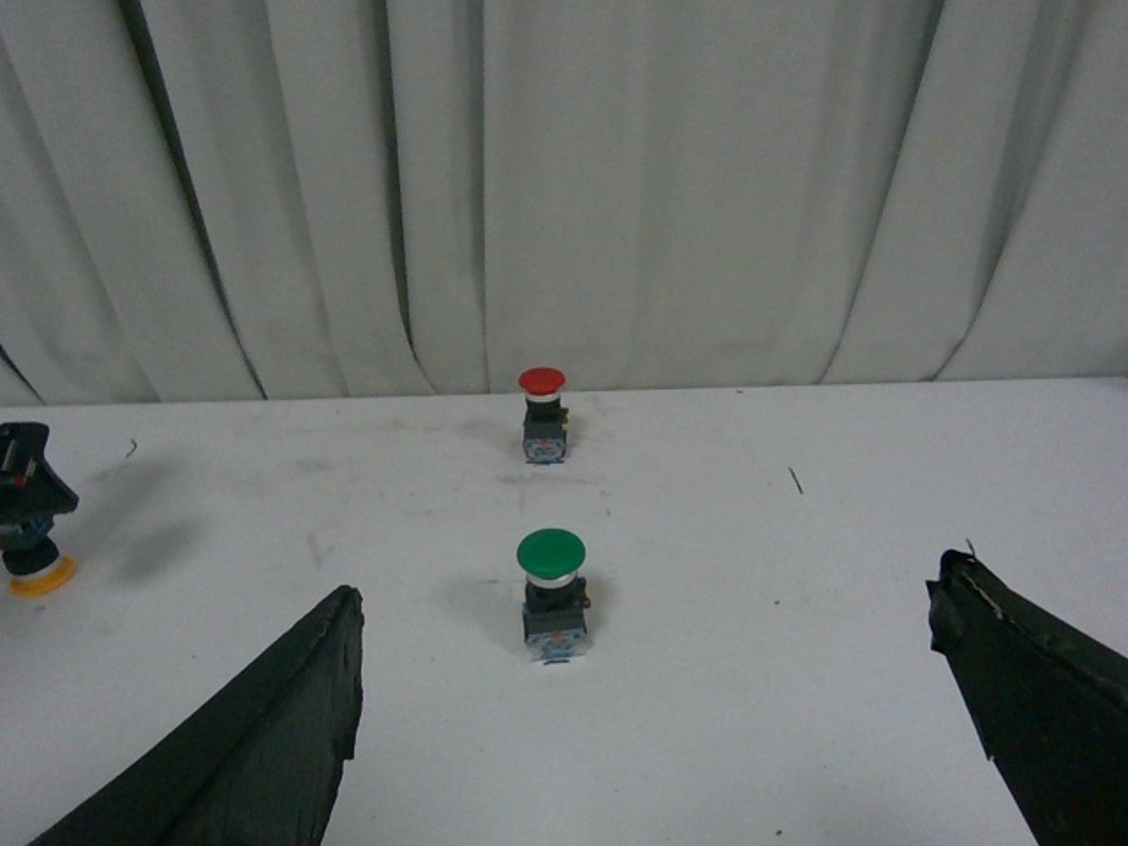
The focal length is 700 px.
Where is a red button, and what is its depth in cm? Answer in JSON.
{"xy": [541, 379], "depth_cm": 57.2}
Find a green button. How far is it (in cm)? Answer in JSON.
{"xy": [550, 554], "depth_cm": 39.4}
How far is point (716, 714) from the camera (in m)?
0.387
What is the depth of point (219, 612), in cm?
46.5
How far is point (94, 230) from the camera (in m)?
0.597
